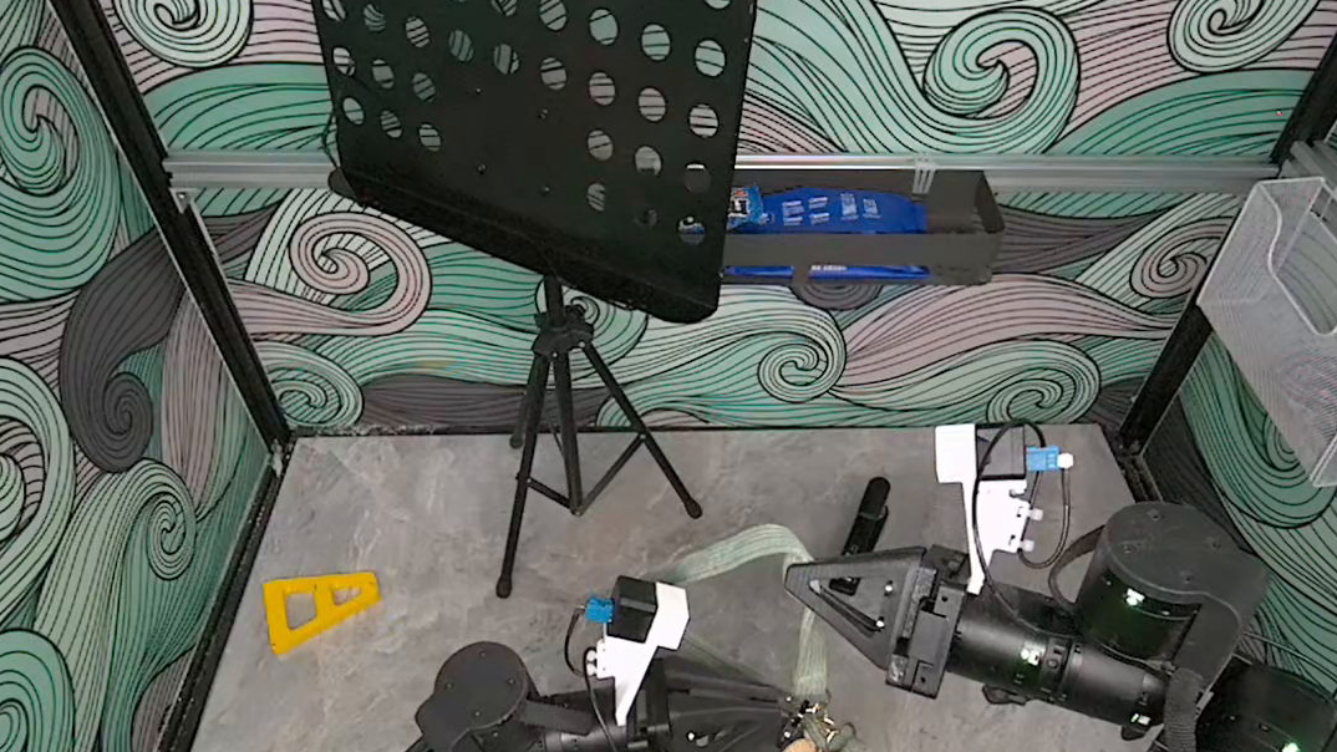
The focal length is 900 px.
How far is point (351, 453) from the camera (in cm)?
121.9
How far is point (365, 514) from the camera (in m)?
1.146
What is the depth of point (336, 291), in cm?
110.6
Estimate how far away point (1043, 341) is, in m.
1.155
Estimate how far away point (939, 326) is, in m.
1.151
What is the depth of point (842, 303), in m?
1.123
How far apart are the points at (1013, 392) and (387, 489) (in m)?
0.846
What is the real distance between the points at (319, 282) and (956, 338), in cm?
79.9
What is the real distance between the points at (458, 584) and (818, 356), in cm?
54.6
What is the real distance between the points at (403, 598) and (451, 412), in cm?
30.6
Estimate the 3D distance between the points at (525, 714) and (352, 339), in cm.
78.3
